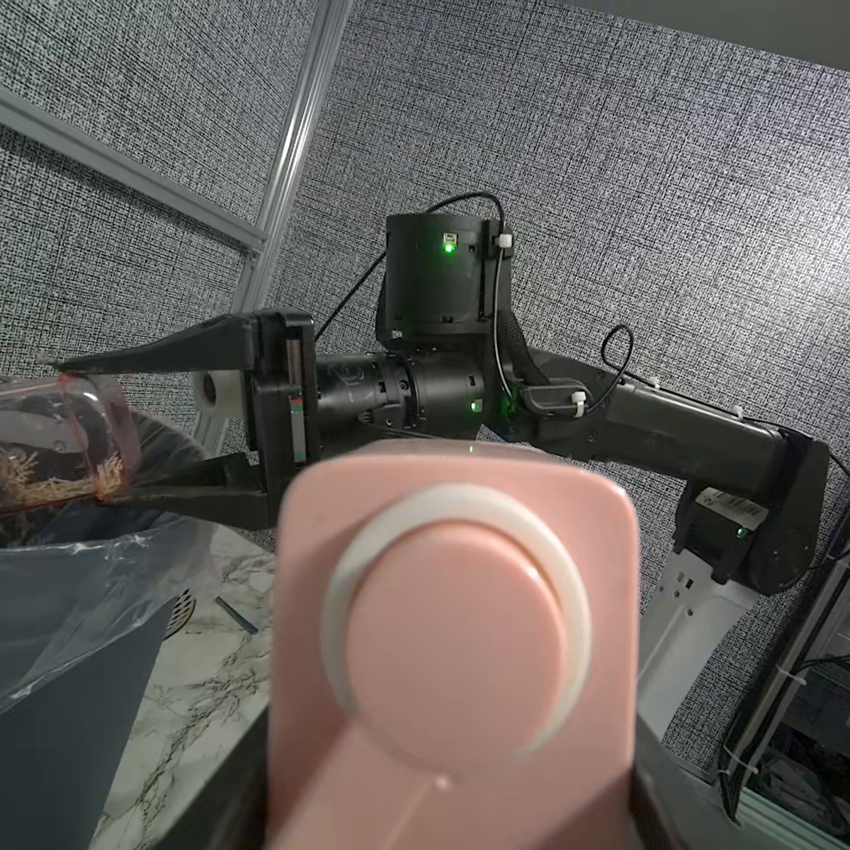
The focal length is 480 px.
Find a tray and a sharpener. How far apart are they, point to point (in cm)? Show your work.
Tray: at (30, 448), depth ≈ 18.9 cm
Sharpener: at (455, 625), depth ≈ 6.2 cm
Gap in the image plane ≈ 16.6 cm
Depth gap = 18.9 - 6.2 = 12.7 cm
Distance = sqrt(gap in the image plane^2 + depth gap^2) = sqrt(16.6^2 + 12.7^2) = 20.9 cm
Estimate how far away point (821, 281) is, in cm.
62.5
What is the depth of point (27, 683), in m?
0.211
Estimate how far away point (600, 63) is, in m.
0.676
